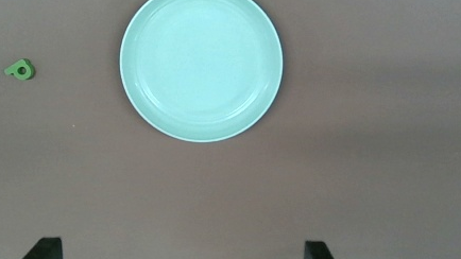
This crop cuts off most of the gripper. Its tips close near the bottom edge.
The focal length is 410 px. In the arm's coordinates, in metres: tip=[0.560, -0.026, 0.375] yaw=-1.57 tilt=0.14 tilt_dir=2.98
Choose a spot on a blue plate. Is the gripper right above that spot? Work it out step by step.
Blue plate: pixel (201, 56)
Spot straight below the gripper: (208, 73)
Gap right in the picture: about -0.009 m
Gap up in the picture: about 0.022 m
Picture right, in the arm's axes = (cos(yaw), sin(yaw)) = (cos(-1.57), sin(-1.57)) = (0.001, -1.000)
Picture up, in the arm's axes = (-sin(yaw), cos(yaw)) = (1.000, 0.001)
Move = gap right * picture right + gap up * picture up = -0.009 * (0.001, -1.000) + 0.022 * (1.000, 0.001) = (0.022, 0.009) m
Target = tip + move = (0.560, -0.026) + (0.022, 0.009) = (0.582, -0.017) m
Length of the move = sqrt(0.022^2 + 0.009^2) = 0.024 m
Lined up (within 0.02 m)? 0.024 >= 0.02, so no
